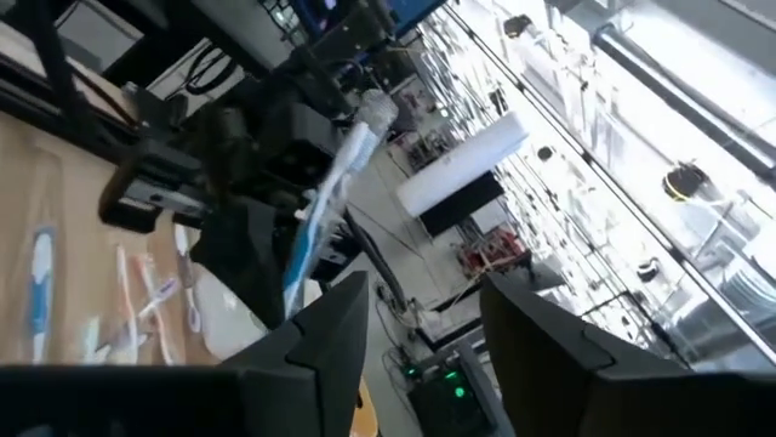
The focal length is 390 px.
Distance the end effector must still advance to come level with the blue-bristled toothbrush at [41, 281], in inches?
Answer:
about 8.9 inches
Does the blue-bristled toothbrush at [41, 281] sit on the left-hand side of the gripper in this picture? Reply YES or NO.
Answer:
YES
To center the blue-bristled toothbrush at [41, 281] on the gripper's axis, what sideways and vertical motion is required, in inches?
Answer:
left by 13.2 inches; down by 5.0 inches
